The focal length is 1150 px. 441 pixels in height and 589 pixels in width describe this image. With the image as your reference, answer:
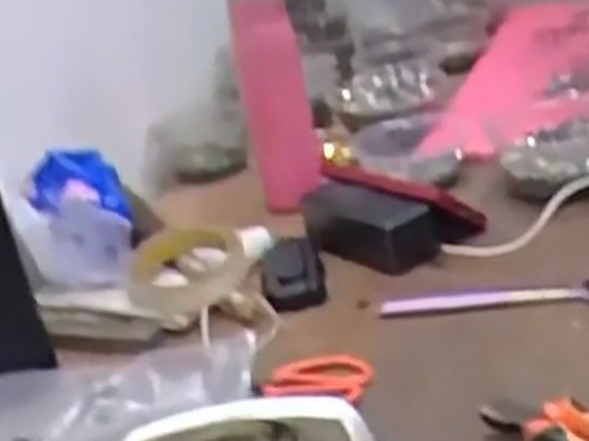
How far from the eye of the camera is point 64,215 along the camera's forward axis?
1.002 meters

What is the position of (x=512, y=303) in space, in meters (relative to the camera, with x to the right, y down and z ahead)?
(0.167, 0.064, 0.872)

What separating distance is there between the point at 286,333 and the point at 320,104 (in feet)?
1.553

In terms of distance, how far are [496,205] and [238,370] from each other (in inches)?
13.72

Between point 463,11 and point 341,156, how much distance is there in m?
0.493

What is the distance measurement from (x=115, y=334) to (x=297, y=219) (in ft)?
0.797

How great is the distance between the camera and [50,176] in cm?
102.9

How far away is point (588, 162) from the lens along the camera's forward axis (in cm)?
101.7

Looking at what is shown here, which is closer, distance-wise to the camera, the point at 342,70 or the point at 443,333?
the point at 443,333

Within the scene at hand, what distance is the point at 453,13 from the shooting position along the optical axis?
5.300 ft

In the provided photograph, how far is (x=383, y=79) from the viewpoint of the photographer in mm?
1285

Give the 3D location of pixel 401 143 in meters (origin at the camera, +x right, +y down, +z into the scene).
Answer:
(0.120, -0.086, 1.281)

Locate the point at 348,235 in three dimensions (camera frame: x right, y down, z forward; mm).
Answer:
(50, 13, 1044)

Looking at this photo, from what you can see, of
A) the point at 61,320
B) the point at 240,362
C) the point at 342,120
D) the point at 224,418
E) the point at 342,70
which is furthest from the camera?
the point at 342,70

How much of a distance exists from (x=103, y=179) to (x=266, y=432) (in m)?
0.435

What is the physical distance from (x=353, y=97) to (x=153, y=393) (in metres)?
0.529

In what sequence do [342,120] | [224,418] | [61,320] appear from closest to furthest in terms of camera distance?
[224,418] < [61,320] < [342,120]

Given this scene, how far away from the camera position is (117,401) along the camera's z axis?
834 millimetres

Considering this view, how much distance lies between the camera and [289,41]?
1.231 meters

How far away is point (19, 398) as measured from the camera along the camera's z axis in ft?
2.863

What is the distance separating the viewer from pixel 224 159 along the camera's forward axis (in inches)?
52.70

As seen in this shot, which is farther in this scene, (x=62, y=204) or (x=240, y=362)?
(x=62, y=204)

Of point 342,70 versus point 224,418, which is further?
point 342,70
